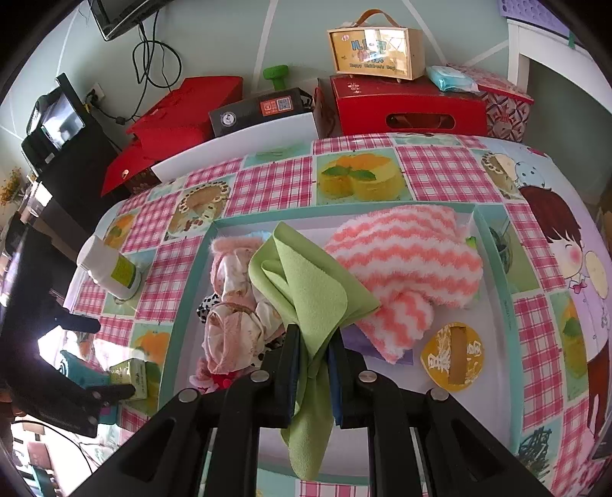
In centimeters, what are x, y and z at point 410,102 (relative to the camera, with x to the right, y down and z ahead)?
(19.2, -31.8, 33.4)

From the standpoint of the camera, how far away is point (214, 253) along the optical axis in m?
0.164

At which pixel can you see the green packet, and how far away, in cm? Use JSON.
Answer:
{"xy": [132, 377], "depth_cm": 18.2}

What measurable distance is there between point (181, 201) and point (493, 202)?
46.3 cm

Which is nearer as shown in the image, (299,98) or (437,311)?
(437,311)

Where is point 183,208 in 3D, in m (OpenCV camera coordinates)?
(-0.210, -0.102, 0.340)

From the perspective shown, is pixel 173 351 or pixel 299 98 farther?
pixel 299 98

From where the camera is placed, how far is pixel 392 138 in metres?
0.307

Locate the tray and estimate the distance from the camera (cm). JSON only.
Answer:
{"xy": [493, 260], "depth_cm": 15.9}

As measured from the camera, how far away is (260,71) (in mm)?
480

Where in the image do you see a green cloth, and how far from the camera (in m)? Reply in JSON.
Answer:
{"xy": [306, 291], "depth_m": 0.106}

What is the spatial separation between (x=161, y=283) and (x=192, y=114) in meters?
0.370

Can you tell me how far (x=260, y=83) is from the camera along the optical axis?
51.5 centimetres

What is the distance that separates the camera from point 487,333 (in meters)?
0.149

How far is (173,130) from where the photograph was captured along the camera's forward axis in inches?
14.37

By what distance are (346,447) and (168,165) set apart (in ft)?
1.938

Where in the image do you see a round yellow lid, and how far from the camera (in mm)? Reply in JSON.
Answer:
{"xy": [453, 358], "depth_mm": 134}

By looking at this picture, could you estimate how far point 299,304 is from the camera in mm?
107

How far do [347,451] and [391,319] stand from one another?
4.14 inches

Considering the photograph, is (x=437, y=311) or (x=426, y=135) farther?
(x=426, y=135)

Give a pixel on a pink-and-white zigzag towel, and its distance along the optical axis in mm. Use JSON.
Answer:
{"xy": [406, 256], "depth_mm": 134}

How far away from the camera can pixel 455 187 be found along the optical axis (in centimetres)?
23.5
